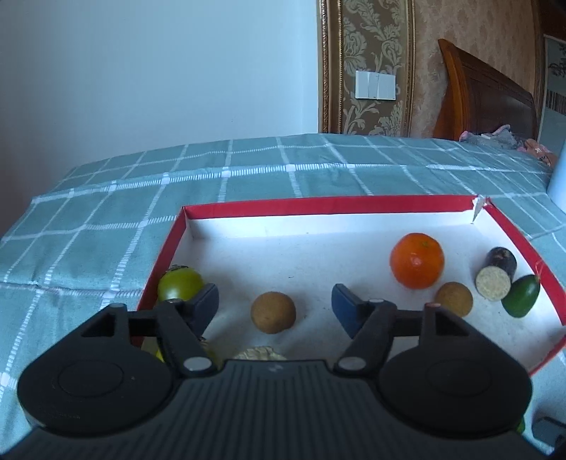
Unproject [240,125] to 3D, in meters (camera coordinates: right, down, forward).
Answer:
(-0.099, -0.280, 0.709)

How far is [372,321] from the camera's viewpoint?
0.269 feet

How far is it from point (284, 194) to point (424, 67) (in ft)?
3.118

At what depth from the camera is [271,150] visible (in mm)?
433

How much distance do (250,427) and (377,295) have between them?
0.515 feet

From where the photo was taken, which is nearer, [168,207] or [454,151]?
[168,207]

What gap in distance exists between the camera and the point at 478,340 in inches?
2.23

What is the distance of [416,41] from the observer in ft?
2.168

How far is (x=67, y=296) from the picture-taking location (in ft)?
0.565

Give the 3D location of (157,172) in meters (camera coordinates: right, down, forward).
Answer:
(-0.186, -0.081, 0.383)

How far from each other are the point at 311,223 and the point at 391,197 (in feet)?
0.261

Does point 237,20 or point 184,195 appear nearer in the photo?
point 184,195

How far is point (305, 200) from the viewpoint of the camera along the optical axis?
0.744 ft

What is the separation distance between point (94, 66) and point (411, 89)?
995mm

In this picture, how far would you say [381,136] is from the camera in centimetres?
51.8

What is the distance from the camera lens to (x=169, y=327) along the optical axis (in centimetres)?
7.8

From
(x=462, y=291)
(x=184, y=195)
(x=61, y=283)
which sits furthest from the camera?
(x=184, y=195)

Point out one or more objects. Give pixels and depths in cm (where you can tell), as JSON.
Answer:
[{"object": "dark cut stick", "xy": [496, 274], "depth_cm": 14.6}, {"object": "brown round fruit", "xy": [273, 312], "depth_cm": 14.4}, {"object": "green tomato-like fruit", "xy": [179, 283], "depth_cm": 15.3}, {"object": "green pointed fruit", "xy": [520, 295]}, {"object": "white floor", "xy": [312, 253], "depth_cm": 21.3}]
